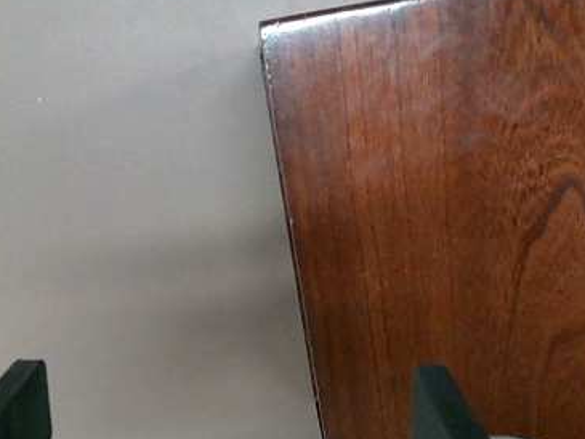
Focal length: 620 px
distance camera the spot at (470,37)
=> The camera sees the spot at (470,37) at a depth of 0.344 m.
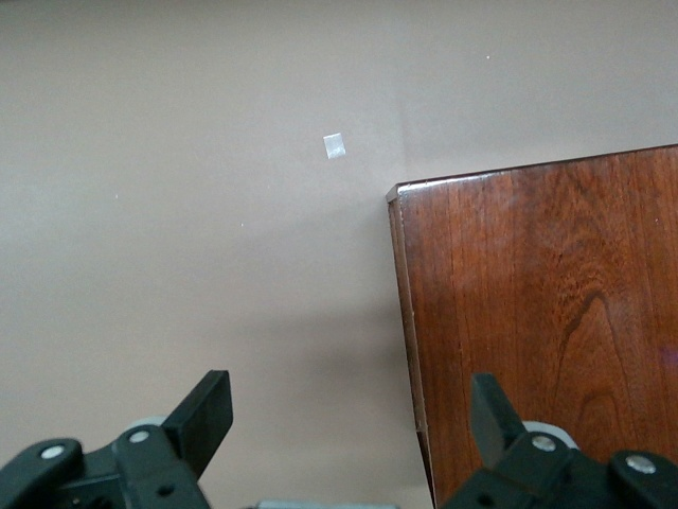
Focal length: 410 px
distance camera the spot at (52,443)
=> The camera sees the spot at (52,443) at a depth of 0.099 m.
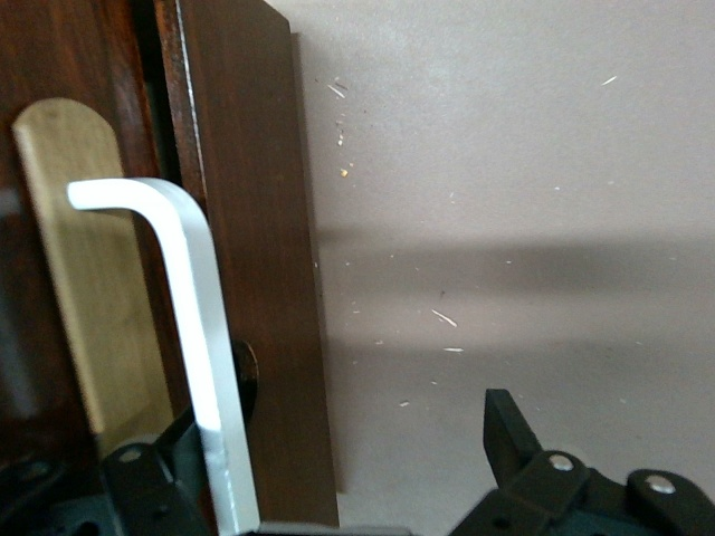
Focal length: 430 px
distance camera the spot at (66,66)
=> The camera sees the spot at (66,66) at a depth of 0.116 m.
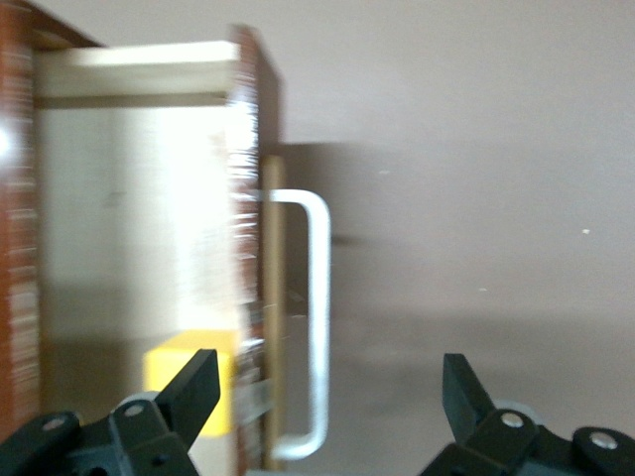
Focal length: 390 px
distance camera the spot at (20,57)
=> The camera sees the spot at (20,57) at a depth of 0.192 m.
